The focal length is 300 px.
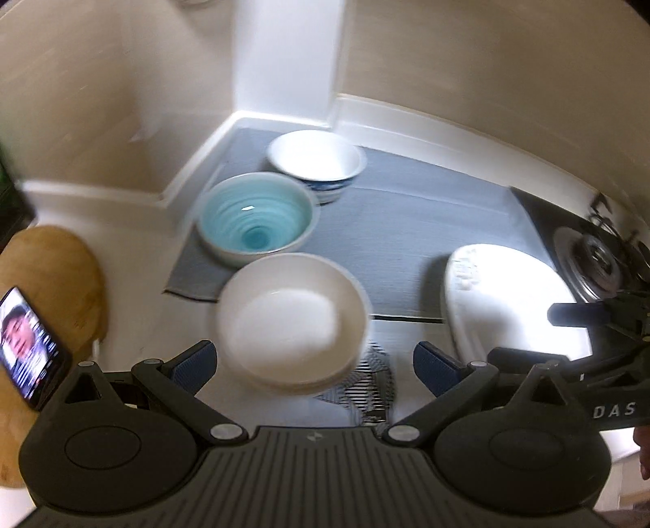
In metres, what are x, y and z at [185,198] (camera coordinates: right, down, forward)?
(-0.166, -0.088, 0.354)

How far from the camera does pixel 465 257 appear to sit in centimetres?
33.1

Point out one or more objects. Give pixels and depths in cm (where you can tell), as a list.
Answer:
- phone [28,349]
- striped cloth [376,384]: 25.5 cm
- grey mat [406,226]: 40.5 cm
- teal bowl [256,221]: 35.1 cm
- cream bowl [289,321]
- wooden board [52,276]

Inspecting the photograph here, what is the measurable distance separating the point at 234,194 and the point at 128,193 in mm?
138

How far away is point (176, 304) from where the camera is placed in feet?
0.991

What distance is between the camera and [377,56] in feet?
1.475

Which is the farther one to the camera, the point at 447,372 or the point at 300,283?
the point at 300,283

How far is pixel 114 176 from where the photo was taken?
0.298 meters

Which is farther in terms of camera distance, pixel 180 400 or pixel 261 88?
pixel 261 88

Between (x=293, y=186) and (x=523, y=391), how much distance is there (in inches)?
12.19

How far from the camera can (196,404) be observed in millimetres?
70

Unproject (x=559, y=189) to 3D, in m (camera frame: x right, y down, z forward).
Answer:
(0.570, -0.187, 0.541)

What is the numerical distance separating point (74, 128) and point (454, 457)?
417 mm

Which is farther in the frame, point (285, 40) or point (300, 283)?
point (285, 40)

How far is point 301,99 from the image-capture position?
1.381ft

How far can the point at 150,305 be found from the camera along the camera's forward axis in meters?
0.299

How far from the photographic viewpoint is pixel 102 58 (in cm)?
17.1

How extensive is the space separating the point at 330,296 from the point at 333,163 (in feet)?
0.745
